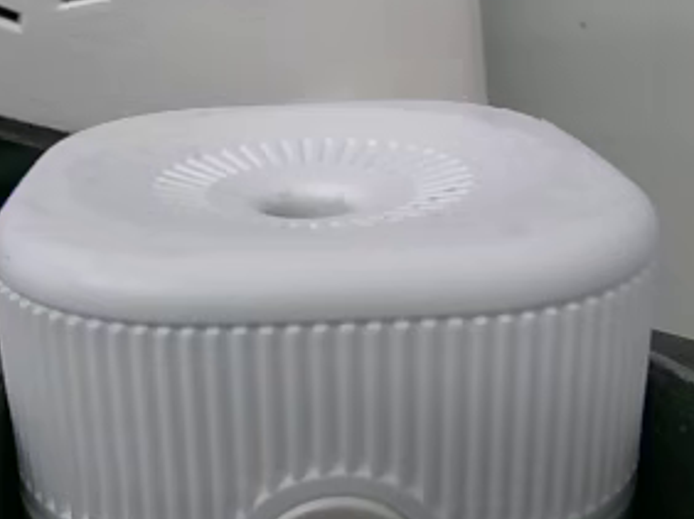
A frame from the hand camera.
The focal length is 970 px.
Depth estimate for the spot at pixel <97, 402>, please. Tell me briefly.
The depth of the spot at pixel <97, 402> is 0.070 metres.
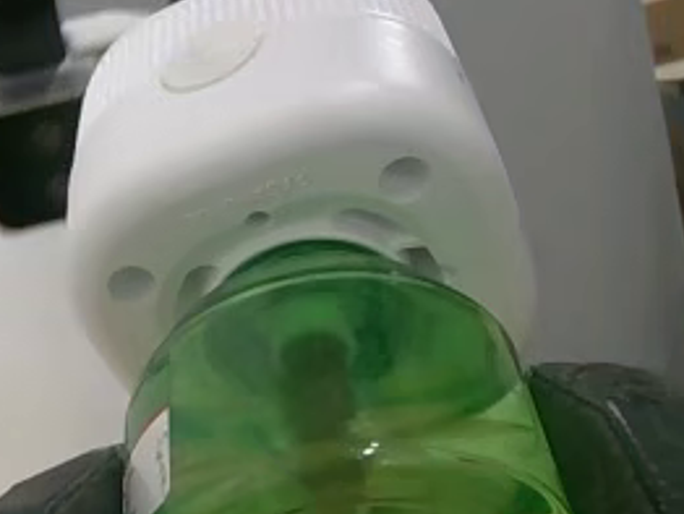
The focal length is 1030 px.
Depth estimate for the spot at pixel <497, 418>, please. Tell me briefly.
The depth of the spot at pixel <497, 418> is 0.093 metres.
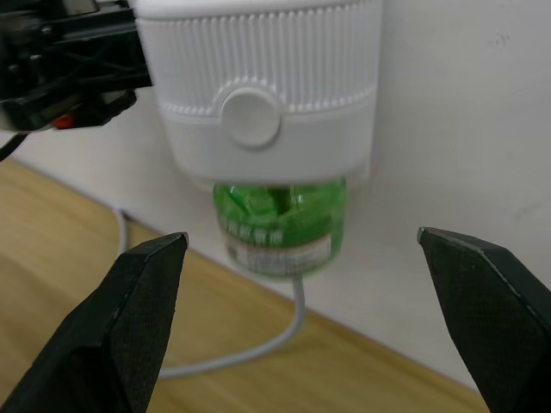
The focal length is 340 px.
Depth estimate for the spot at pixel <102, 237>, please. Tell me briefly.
The depth of the spot at pixel <102, 237> is 0.361 metres.
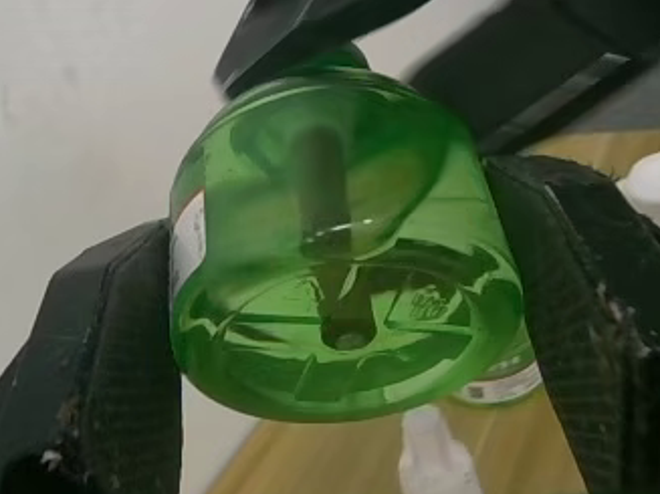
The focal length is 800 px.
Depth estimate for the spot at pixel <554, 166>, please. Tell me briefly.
The depth of the spot at pixel <554, 166> is 0.096 metres.
